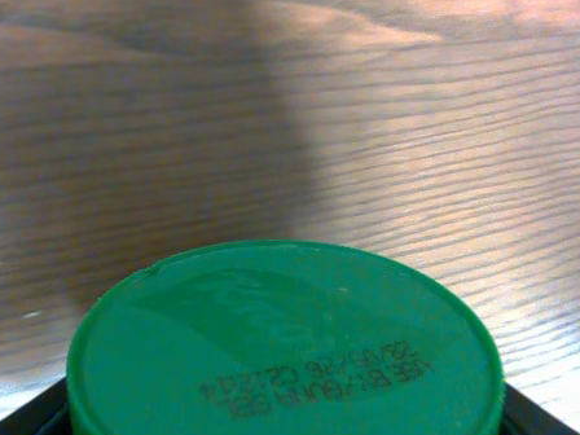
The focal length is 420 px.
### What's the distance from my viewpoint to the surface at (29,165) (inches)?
From the lens, the surface at (29,165) is about 4.4 inches away.

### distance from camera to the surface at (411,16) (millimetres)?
The z-distance from the camera to the surface at (411,16) is 156 millimetres.

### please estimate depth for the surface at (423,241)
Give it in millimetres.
The range from the camera to the surface at (423,241) is 161 millimetres.

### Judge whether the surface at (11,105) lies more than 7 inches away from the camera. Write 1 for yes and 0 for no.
0

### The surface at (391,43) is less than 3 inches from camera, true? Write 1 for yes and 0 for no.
0

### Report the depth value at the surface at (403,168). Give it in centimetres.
The surface at (403,168) appears at a camera distance of 15.6 centimetres.

